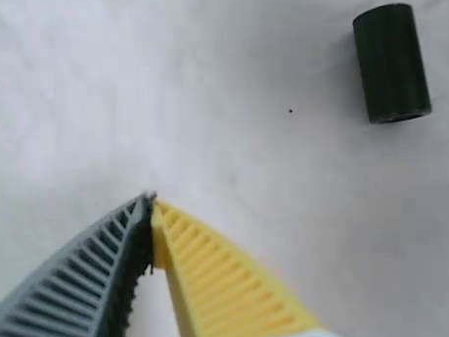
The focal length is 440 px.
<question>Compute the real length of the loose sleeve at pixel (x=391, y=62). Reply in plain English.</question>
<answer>3.8cm end to end.</answer>
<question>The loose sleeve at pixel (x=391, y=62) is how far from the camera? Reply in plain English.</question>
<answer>Roughly 14.0cm from the viewpoint.</answer>
